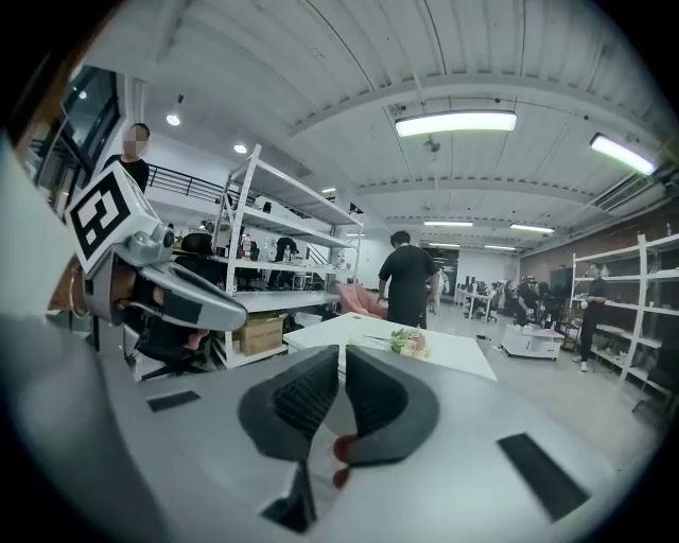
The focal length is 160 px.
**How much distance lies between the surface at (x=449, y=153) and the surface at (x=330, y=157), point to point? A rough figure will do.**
1.9 meters.

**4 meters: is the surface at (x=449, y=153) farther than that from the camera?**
Nope.

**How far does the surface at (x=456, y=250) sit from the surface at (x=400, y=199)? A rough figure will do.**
2.6 meters.

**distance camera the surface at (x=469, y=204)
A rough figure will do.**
3.0 meters.

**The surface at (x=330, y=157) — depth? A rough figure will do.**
2.5 meters.

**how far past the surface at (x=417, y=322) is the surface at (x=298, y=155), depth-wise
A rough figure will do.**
0.6 meters.

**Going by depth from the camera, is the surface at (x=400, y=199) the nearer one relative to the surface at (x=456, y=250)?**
Yep.

